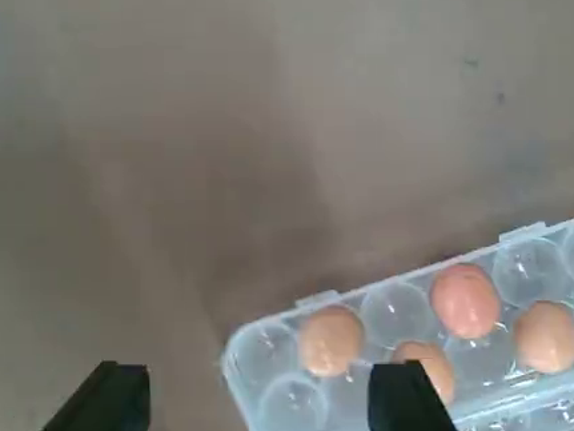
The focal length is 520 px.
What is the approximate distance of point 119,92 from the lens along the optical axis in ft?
1.18

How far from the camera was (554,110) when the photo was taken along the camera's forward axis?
0.34 meters

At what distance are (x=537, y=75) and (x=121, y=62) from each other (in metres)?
0.28

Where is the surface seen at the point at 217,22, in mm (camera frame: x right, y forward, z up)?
(-46, 344, 130)

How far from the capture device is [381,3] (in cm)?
33.5

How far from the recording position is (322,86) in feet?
1.15

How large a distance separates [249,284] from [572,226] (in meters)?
0.23

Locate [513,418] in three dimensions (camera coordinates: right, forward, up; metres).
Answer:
(0.166, 0.375, -0.149)

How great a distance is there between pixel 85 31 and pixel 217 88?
0.321ft

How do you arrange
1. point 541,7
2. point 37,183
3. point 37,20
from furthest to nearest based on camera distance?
point 37,183
point 37,20
point 541,7

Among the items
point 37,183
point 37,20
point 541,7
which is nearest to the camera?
point 541,7

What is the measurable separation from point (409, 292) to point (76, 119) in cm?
26.5

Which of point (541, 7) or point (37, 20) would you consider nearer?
point (541, 7)

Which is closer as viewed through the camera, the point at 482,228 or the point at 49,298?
the point at 482,228

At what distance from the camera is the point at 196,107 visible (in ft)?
1.18

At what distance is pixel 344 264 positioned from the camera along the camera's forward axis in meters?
0.38

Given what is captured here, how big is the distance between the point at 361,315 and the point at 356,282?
0.03m

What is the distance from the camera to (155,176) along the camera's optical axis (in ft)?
1.23

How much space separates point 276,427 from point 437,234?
0.619 feet

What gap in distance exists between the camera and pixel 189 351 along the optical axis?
40.8 cm

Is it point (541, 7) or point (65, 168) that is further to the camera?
point (65, 168)

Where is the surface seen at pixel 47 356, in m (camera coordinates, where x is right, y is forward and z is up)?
(-0.193, 0.418, -0.114)

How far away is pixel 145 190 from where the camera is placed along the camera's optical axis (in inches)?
14.86
